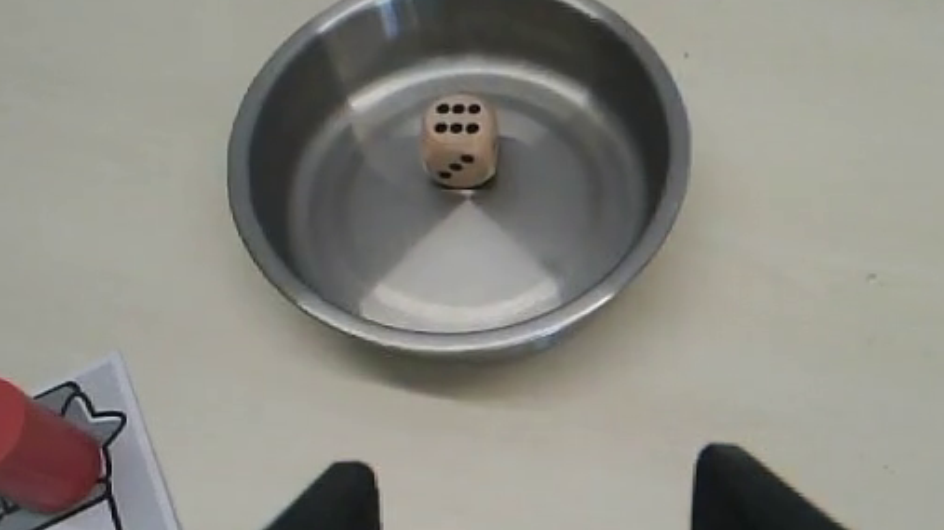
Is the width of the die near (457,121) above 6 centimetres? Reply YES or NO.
NO

